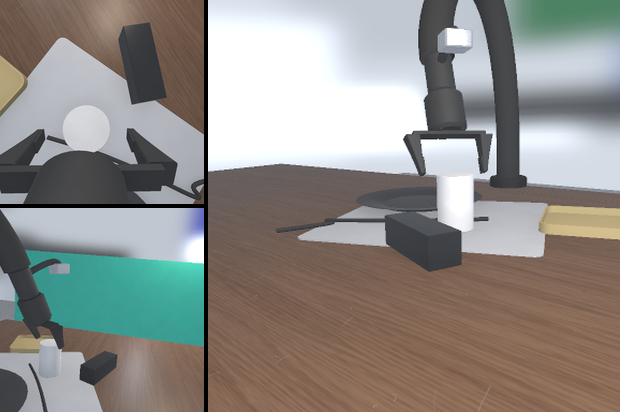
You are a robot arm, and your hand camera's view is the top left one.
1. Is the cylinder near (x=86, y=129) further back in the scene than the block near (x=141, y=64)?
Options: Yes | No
No
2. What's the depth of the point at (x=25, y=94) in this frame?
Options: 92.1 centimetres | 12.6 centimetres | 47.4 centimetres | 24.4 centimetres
24.4 centimetres
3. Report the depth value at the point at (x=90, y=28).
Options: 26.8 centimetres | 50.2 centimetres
26.8 centimetres
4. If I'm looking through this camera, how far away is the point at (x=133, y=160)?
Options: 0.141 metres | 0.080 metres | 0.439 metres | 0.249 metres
0.249 metres
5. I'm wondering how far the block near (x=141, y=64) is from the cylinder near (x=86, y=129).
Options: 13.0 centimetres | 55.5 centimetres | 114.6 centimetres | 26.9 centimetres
13.0 centimetres
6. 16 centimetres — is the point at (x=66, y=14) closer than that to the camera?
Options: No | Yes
No
